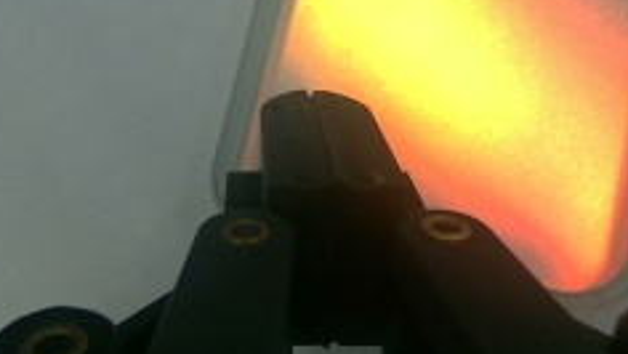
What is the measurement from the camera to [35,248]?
124 millimetres

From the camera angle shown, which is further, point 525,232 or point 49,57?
point 49,57

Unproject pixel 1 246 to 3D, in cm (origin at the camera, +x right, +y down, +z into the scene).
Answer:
(-7.1, 1.6, 12.7)

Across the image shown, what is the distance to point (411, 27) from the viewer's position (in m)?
0.115

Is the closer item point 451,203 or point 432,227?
point 432,227

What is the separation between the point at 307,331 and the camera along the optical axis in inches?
3.19

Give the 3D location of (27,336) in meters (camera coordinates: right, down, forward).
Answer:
(-0.030, 0.017, 0.058)

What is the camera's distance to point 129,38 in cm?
12.9

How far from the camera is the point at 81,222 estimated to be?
0.123 metres

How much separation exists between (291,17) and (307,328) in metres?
0.068

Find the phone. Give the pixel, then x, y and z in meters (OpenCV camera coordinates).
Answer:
[490,35], at (0.033, -0.027, 0.111)

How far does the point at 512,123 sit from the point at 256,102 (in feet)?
0.162

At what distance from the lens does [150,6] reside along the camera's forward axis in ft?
0.426

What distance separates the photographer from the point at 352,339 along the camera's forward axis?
0.082 meters

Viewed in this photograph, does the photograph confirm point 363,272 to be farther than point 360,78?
No

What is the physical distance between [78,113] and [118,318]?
0.155 feet

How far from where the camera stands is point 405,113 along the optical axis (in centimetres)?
11.2
